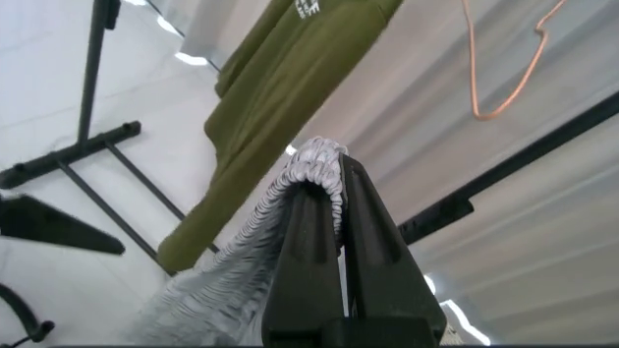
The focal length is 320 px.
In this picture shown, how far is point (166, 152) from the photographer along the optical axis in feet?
3.567

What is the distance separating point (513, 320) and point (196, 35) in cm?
184.8

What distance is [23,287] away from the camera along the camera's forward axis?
69.7 centimetres

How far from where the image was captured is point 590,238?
3.518ft

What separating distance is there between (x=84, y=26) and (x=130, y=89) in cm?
32.4

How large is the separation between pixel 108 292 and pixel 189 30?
3.498 ft

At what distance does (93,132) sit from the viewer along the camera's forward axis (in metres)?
0.969

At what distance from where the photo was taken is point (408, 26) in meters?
1.032

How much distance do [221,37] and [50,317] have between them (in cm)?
116.8

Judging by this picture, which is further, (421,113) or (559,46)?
(421,113)

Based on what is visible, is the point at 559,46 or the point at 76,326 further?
the point at 559,46

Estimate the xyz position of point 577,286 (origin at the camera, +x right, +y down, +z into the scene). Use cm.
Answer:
(98.9, 41.6, 117.7)

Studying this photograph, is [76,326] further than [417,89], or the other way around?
[417,89]

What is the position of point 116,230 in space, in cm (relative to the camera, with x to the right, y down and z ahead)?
(-53.1, 15.6, 86.5)

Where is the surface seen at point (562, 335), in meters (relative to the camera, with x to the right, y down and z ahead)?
(1.020, 0.652, 1.283)

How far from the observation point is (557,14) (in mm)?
851

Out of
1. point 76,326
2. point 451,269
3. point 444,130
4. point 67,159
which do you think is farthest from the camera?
point 451,269

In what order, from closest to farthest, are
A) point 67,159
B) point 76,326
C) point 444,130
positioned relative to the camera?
point 76,326
point 67,159
point 444,130

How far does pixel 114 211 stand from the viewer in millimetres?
883

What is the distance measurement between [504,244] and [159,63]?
155.2cm

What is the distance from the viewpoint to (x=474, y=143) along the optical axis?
1.109 m

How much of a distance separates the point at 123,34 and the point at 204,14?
33.9 centimetres

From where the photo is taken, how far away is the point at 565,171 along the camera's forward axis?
40.11 inches
